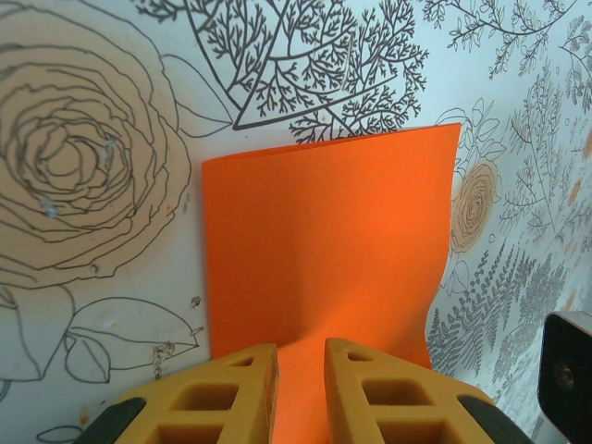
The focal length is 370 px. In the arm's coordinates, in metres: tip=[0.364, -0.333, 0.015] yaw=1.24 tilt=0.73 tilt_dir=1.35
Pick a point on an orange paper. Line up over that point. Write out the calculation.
Orange paper: pixel (327, 233)
Spot straight below the gripper: (289, 349)
Error right in the picture ≈ 0.013 m
Error up in the picture ≈ 0.030 m
Picture right, in the arm's axes = (cos(yaw), sin(yaw)) = (cos(1.24), sin(1.24)) = (0.325, 0.946)
Picture up, in the arm's axes = (-sin(yaw), cos(yaw)) = (-0.946, 0.325)
Move = error right × picture right + error up × picture up = 0.013 × (0.325, 0.946) + 0.030 × (-0.946, 0.325) = (-0.024, 0.022) m
New position = tip + move = (0.364, -0.333) + (-0.024, 0.022) = (0.340, -0.311) m
Length of the move = √((-0.024)² + 0.022²) = 0.033 m
Lined up to begin with (within 0.02 m)? 0.033 ≥ 0.02, so no
